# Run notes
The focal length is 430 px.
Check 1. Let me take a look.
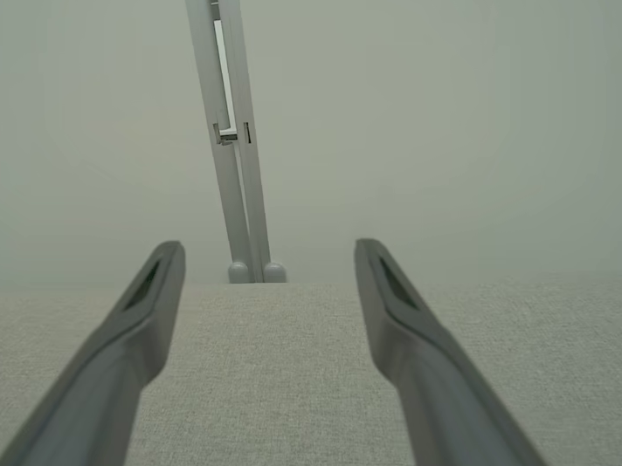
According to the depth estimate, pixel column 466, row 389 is 2.9in from the camera.
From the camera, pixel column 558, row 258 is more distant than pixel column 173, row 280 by 26.9in.
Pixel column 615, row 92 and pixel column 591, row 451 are 22.6in apart.
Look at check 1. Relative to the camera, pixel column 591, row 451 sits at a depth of 11.2in.
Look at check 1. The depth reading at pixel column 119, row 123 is 28.0in.
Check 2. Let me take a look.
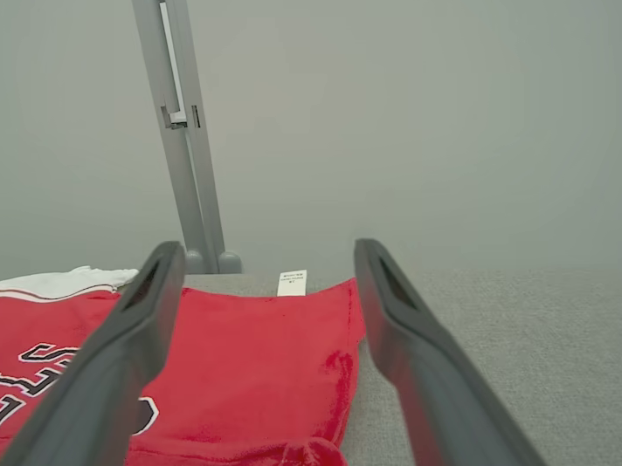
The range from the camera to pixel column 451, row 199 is 28.2in.
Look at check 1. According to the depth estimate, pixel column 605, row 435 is 11.6in from the camera.
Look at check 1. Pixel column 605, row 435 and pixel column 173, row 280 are 12.4in apart.
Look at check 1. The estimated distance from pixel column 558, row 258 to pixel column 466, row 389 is 31.7in.
